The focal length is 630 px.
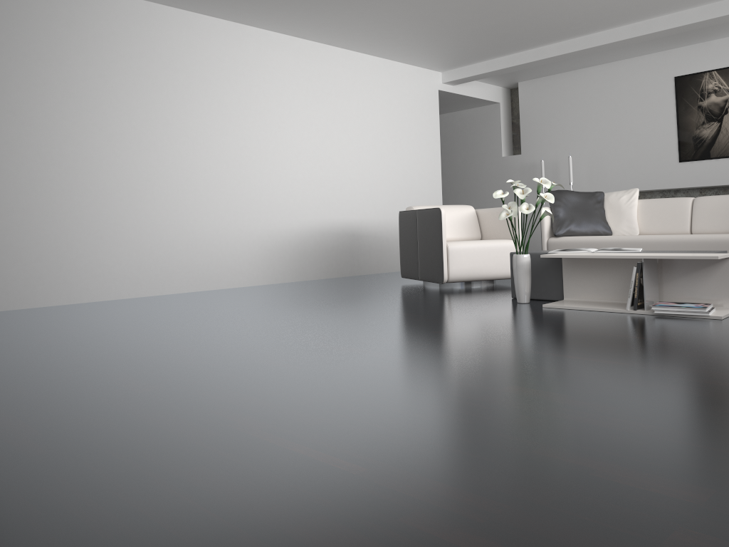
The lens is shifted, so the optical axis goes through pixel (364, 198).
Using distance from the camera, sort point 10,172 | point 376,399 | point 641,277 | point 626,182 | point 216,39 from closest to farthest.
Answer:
1. point 376,399
2. point 641,277
3. point 10,172
4. point 216,39
5. point 626,182

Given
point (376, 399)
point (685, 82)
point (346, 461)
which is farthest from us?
point (685, 82)

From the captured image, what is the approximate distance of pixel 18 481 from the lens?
1.30 m

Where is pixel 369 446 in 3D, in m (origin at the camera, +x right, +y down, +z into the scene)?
(0.01, 0.57, 1.45)

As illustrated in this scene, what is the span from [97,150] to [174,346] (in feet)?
8.88

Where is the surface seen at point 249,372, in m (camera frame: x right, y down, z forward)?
(-0.41, 0.63, 2.26)

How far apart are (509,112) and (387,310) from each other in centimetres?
602

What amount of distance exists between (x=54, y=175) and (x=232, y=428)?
3796 millimetres

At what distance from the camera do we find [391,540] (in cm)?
100

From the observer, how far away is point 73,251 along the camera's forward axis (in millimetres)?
4805

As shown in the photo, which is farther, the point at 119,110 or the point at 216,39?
the point at 216,39

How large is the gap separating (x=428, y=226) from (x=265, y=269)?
5.77 feet

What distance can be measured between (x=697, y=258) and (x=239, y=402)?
2476 millimetres

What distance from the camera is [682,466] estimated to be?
1.27m

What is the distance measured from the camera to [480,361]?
2.32 metres

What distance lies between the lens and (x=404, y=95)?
7.57 meters

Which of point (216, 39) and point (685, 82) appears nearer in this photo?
point (216, 39)

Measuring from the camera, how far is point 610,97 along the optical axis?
7855mm

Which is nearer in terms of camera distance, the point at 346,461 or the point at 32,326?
the point at 346,461

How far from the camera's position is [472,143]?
9366 mm

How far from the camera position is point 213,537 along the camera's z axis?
3.40ft

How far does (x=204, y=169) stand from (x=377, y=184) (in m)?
2.21

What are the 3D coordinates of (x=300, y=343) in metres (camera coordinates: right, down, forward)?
(-0.29, 0.65, 2.80)
